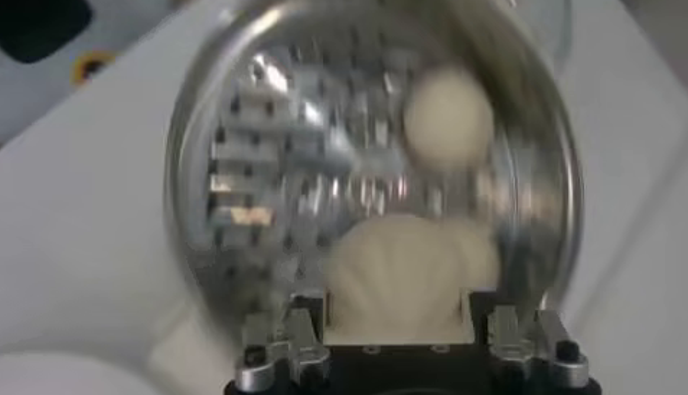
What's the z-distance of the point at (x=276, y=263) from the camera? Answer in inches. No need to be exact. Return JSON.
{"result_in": 14}
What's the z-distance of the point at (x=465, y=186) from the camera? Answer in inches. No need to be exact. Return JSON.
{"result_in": 15}
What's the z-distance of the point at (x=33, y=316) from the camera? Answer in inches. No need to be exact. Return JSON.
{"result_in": 17}
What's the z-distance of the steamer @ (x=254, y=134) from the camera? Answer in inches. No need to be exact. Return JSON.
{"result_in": 14}
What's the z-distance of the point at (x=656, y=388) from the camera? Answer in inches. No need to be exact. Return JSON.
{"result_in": 19}
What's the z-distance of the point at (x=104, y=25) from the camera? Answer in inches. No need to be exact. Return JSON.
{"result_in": 37}
